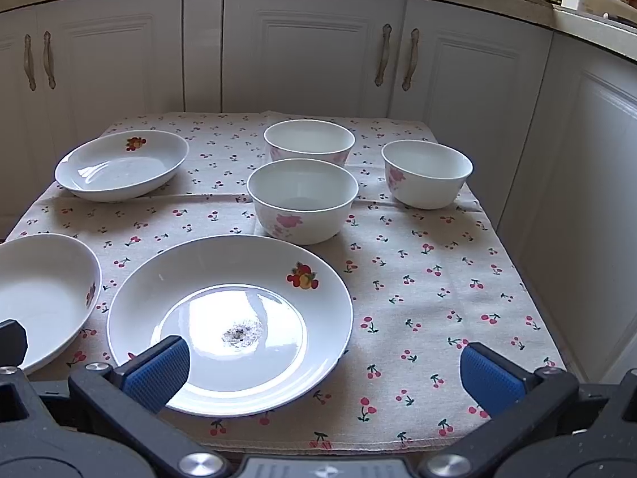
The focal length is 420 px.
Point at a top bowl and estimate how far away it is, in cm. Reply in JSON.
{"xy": [323, 139], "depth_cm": 55.2}
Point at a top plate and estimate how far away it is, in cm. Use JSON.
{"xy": [115, 167], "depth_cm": 52.2}
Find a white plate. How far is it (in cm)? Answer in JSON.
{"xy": [263, 315], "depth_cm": 33.2}
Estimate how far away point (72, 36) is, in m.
0.74
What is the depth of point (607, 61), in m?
0.64
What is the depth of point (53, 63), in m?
0.77
